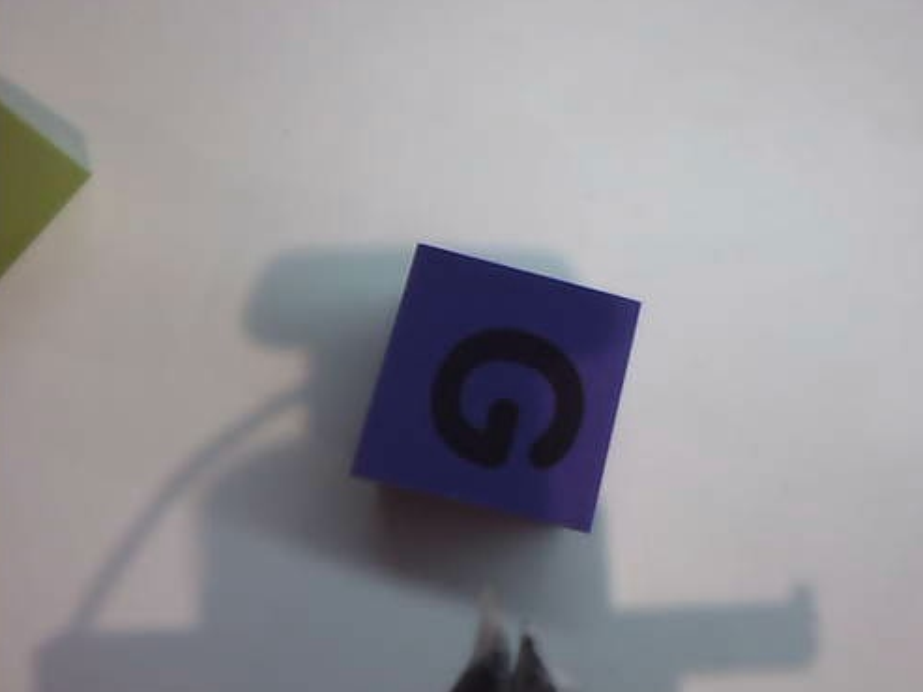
**is the purple block left of the jaws
Return a boolean.**
True

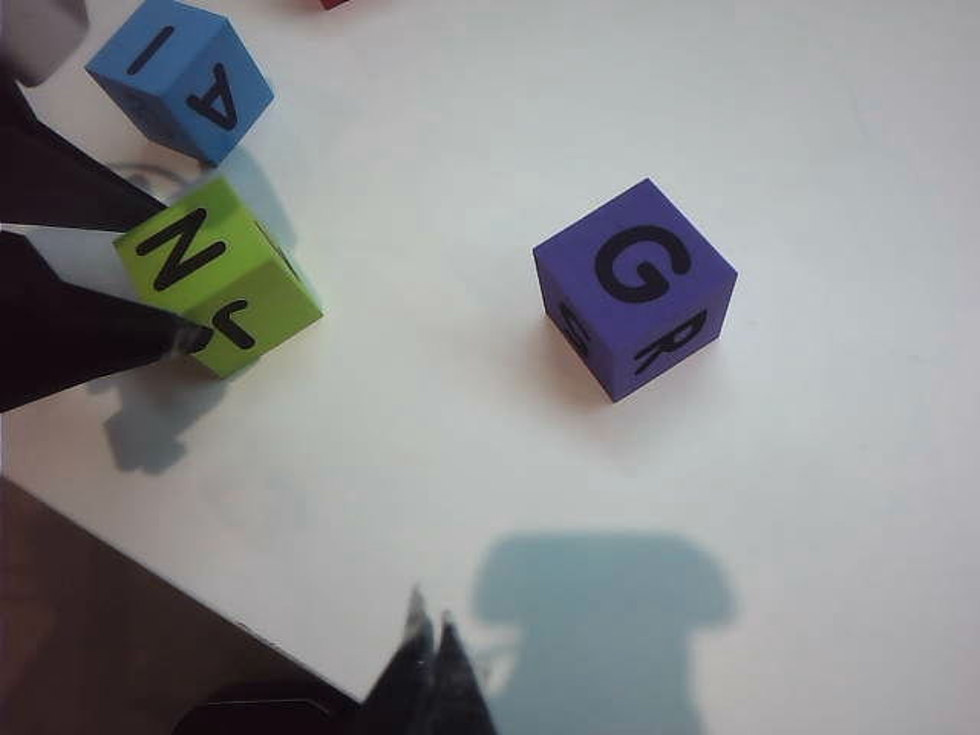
**is the block seen at (637, 287) left of the jaws
Return a boolean.**
False

